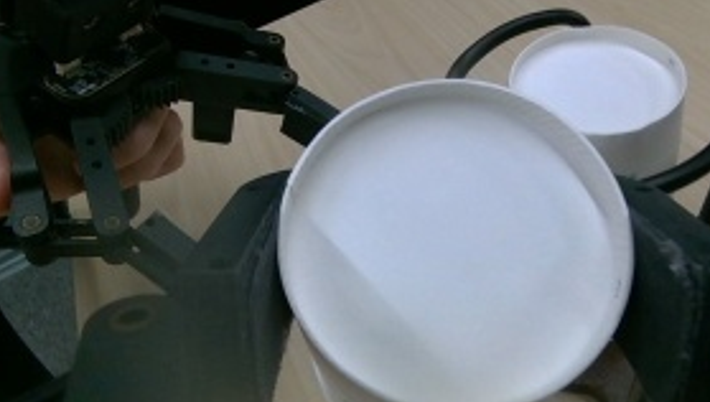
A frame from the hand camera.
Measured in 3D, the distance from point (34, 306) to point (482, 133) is 54 inches.
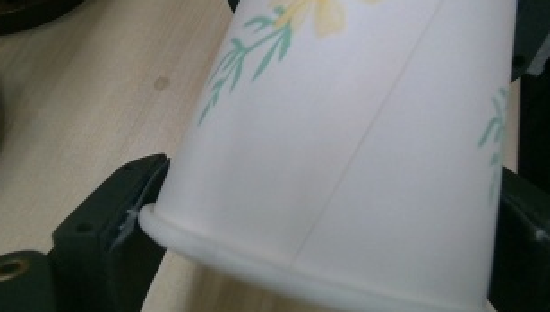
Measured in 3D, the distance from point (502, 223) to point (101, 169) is 5 inches.
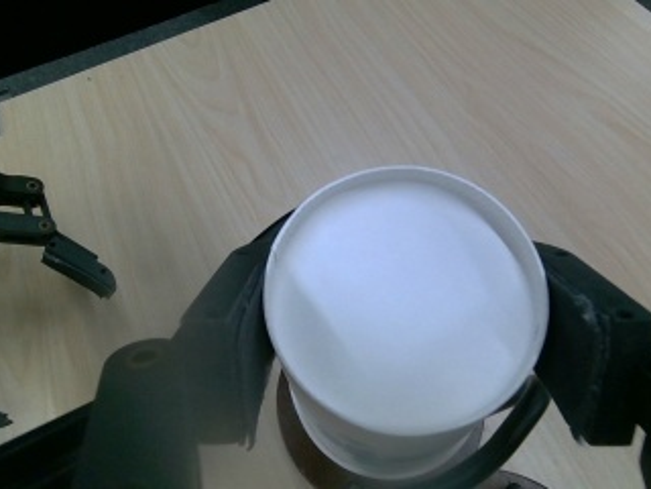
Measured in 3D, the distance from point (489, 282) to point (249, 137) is 11 inches.
